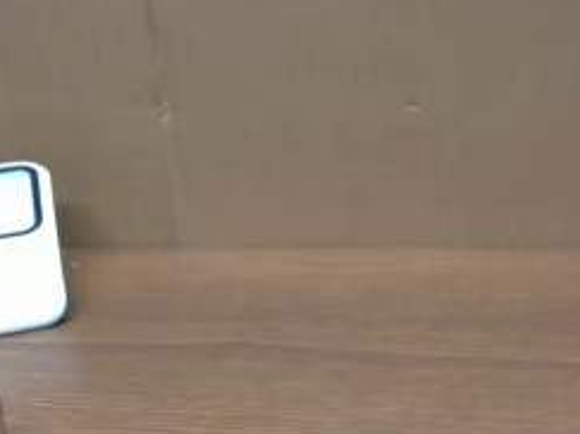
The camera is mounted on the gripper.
Question: Say which is nearer to the lens: the point at (x=528, y=103) or the point at (x=385, y=401).
Answer: the point at (x=385, y=401)

Question: For my depth test, please say which of the point at (x=578, y=306) and the point at (x=79, y=94) is the farther object.
Answer: the point at (x=79, y=94)

Question: How far back from the lens is the point at (x=20, y=75)?
Answer: 62.1 centimeters

Question: What's the length of the vector from the point at (x=218, y=108) to the point at (x=20, y=75)?
Answer: 16.6 centimeters

Question: Distance of the point at (x=478, y=146) from the lens?
Answer: 59.6 centimeters

Question: What's the as-the-crow-flies distance from the point at (x=79, y=94) to the point at (x=578, y=306)?
Answer: 40.6 centimeters

Question: What distance is there between the point at (x=478, y=146) and the point at (x=385, y=401)?
Answer: 24.0 centimeters

